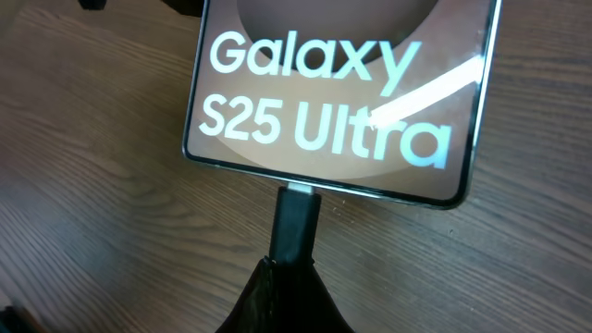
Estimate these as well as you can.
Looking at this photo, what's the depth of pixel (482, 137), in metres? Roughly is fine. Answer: I'd estimate 0.27 m.
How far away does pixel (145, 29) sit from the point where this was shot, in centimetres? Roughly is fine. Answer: 44 cm from the camera.
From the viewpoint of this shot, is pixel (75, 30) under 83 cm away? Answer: Yes.
